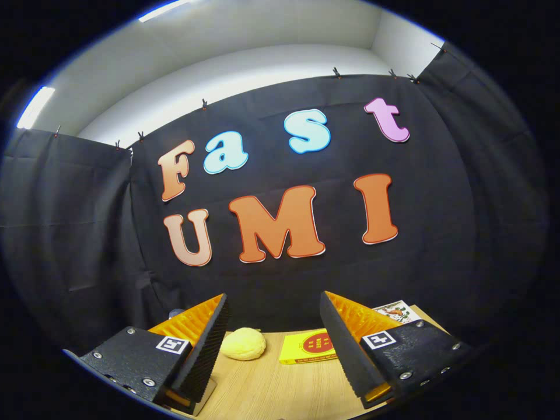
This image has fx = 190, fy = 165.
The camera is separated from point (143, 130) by 103.5 cm.
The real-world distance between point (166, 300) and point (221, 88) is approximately 149.3 cm.
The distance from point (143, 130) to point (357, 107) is 140.0 cm.
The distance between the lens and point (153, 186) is 92.6 cm.
